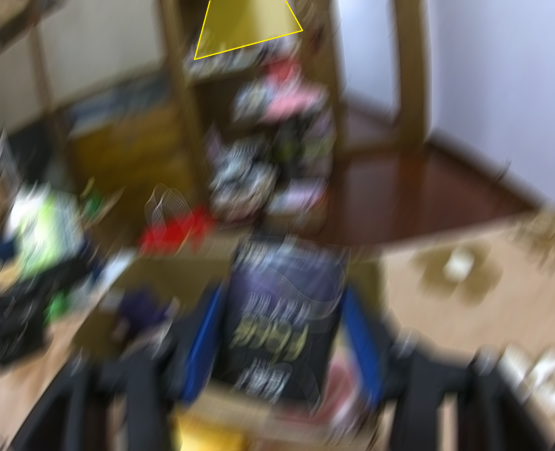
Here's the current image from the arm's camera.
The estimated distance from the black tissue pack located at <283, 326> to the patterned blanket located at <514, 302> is 31cm.
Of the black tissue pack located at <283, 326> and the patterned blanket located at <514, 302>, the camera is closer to the black tissue pack.
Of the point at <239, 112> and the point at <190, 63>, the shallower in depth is the point at <190, 63>.
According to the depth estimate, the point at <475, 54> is 109cm from the camera.
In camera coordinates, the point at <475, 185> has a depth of 137cm.
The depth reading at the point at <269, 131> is 140cm.
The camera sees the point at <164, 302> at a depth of 31cm.
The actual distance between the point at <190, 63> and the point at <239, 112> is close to 30cm.
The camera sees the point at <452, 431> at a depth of 16cm.
